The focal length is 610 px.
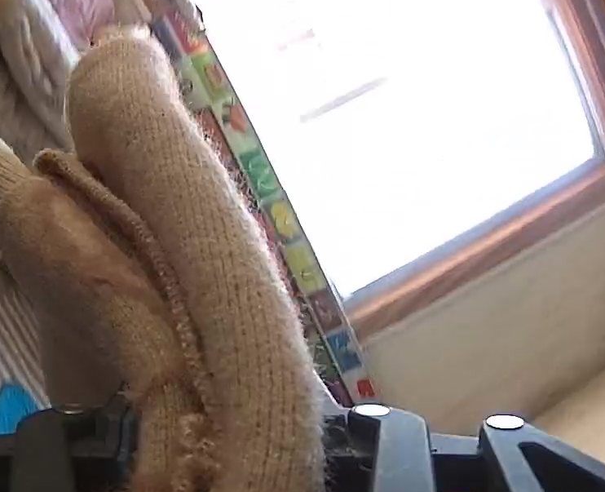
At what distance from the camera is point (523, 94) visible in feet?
7.271

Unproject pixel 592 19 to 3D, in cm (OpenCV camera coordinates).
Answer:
(117.0, -87.8, 209.3)

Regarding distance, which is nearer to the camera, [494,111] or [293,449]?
[293,449]

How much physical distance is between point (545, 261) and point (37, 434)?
7.850ft

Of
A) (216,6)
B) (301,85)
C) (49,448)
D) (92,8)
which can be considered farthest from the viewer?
(301,85)

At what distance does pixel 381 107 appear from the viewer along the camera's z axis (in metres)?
2.115

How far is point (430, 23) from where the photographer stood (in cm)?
207.8

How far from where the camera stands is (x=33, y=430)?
0.292ft

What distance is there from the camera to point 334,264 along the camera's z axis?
7.277 feet

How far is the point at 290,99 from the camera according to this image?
2.035 meters

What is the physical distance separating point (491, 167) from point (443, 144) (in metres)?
0.224

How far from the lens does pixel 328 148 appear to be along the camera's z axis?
210.8 centimetres

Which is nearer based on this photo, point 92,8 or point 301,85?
point 92,8

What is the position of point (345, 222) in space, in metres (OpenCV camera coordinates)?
(0.155, -0.085, 2.191)

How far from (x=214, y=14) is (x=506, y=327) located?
1.569 meters

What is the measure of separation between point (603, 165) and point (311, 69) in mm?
1283

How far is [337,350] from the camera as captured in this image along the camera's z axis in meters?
2.108

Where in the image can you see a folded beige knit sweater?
[157, 289]

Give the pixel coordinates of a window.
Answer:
[386, 85]
